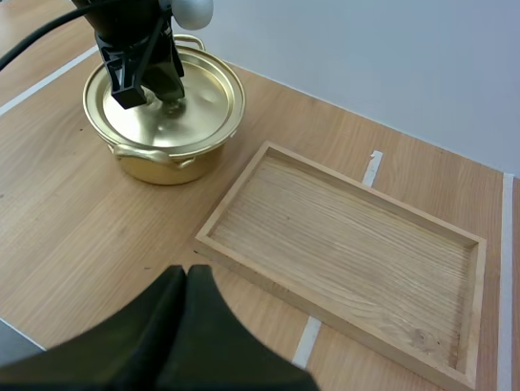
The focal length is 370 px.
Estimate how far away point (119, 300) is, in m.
0.331
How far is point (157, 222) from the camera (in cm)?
38.6
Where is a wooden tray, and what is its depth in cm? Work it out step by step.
Position in the image: (390, 274)
Endpoints: (233, 187), (479, 322)
Size in pixels = √((479 − 233)² + (322 − 187)²) = 281 px
True size ≈ 25.7 cm
Depth = focal length × true size ÷ size in pixels = 370 × 25.7 ÷ 281 = 33.8 cm
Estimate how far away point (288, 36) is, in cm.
50.3
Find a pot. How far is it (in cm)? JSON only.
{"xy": [165, 143], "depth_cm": 35.8}
